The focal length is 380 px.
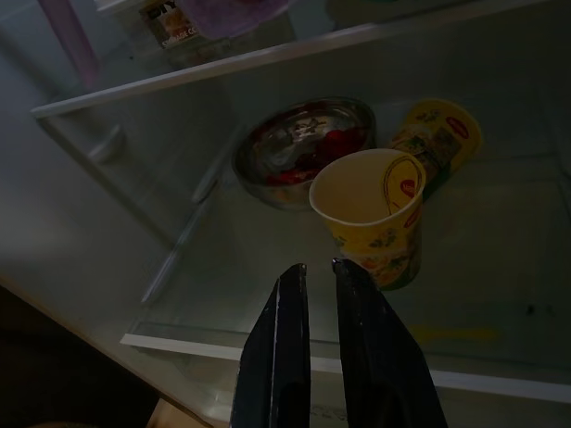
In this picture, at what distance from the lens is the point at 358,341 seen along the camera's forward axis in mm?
76

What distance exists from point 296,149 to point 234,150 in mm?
77

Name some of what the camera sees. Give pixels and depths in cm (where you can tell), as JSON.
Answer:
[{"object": "steel bowl", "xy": [302, 151], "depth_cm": 46.6}, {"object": "yellow paper cup", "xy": [372, 218]}]

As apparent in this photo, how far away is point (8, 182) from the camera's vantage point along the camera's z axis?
310 mm

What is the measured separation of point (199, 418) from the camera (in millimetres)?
532

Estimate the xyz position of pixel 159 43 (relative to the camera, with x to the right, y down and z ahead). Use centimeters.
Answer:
(-11.4, -15.5, 32.8)

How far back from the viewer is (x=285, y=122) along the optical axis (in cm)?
47.4

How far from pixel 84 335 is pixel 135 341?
0.165 feet

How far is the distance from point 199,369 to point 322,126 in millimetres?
327

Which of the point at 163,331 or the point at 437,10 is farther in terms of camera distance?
the point at 163,331

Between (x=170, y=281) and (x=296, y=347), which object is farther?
(x=170, y=281)

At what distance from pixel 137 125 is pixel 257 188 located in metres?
0.15

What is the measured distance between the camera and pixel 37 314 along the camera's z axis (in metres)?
0.35

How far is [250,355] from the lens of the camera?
7.6 centimetres

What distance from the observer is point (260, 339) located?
0.256ft

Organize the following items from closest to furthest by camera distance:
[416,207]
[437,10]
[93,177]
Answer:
[437,10], [416,207], [93,177]

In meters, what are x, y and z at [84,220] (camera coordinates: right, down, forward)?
(-0.202, 0.007, 0.368)

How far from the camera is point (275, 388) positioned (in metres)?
0.07
